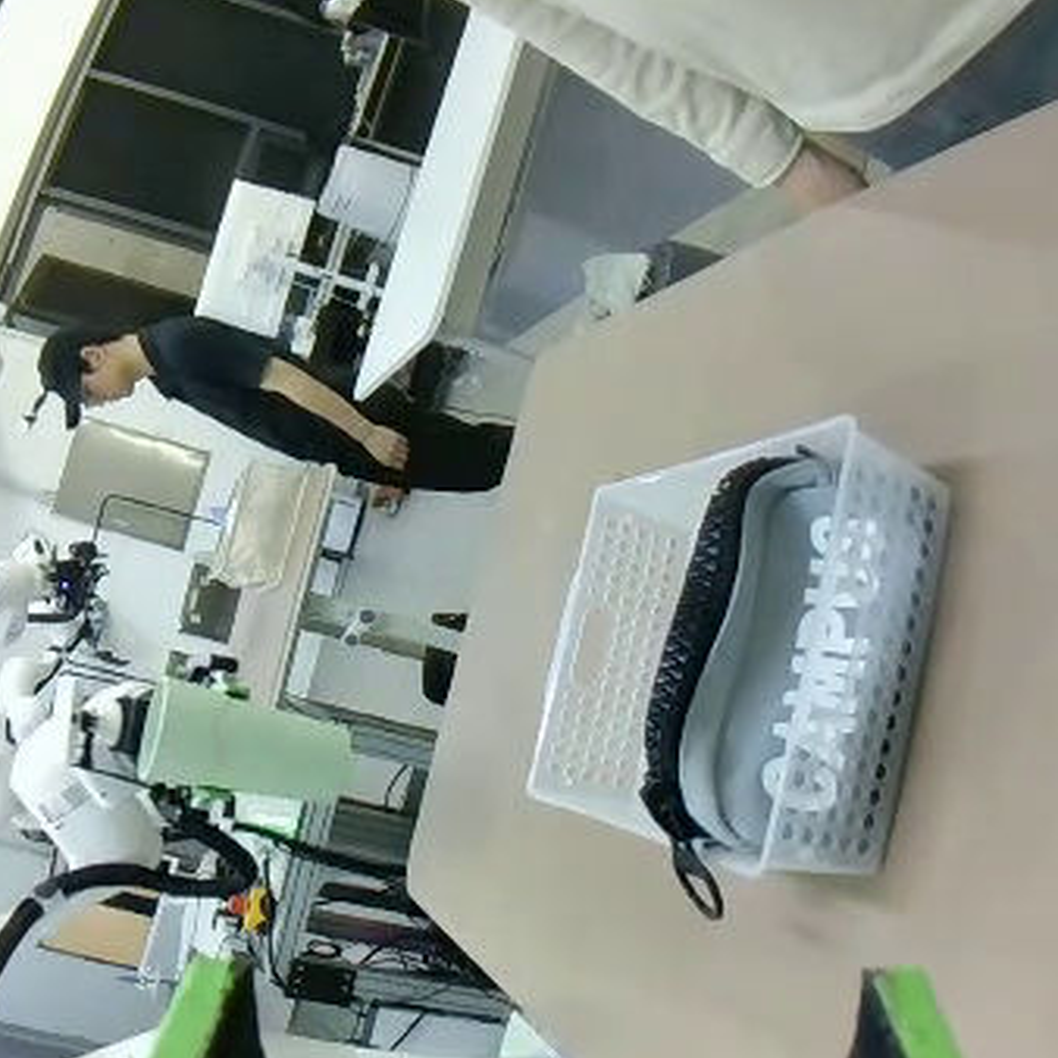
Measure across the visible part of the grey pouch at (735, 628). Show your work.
Real span ≈ 21.3 cm
Endpoints: (683, 890), (770, 457)
Span in the image = √((770 − 683)² + (890 − 457)²) = 442 px
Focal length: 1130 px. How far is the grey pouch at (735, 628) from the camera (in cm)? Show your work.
Distance = focal length × real span / span in the image = 1130 × 21.3 / 442 = 54.5 cm
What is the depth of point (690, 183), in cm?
229.0
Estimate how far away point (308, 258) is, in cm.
426.9
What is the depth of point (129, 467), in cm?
499.1
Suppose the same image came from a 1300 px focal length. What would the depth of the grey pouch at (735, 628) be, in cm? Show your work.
Distance = focal length × real span / span in the image = 1300 × 21.3 / 442 = 62.6 cm
